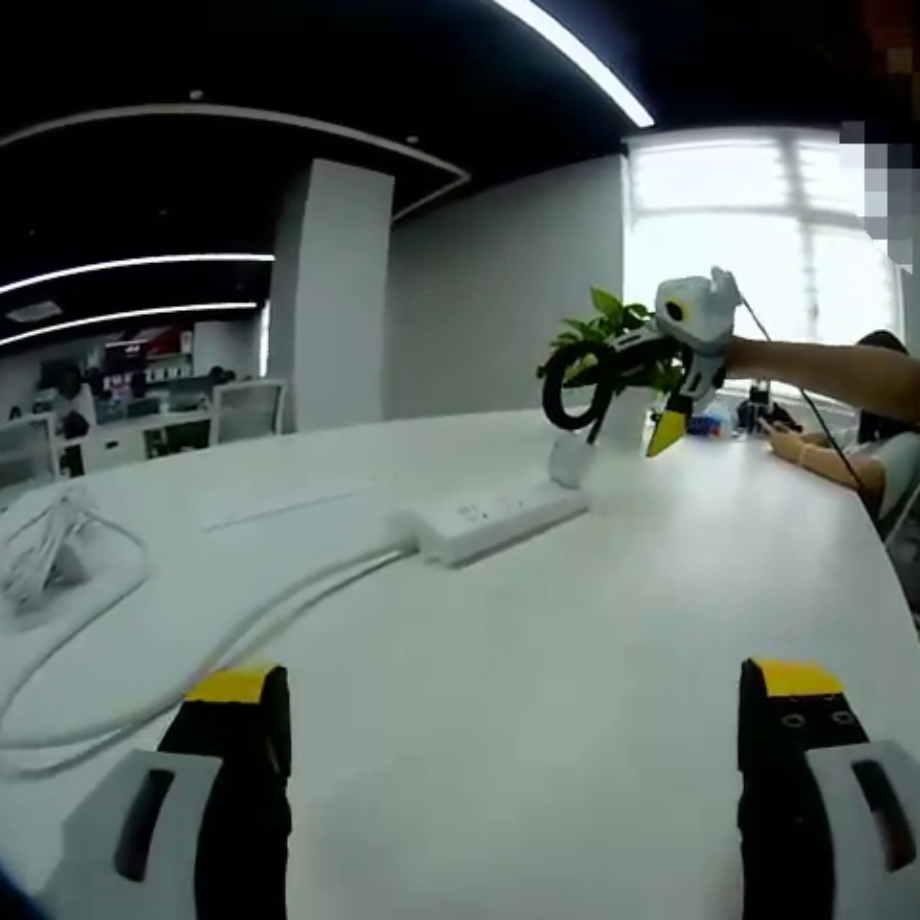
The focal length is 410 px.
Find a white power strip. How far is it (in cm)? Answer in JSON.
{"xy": [455, 531], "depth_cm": 30.1}
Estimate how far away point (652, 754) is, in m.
0.129
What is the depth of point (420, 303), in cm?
336.1
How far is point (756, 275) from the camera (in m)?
1.722
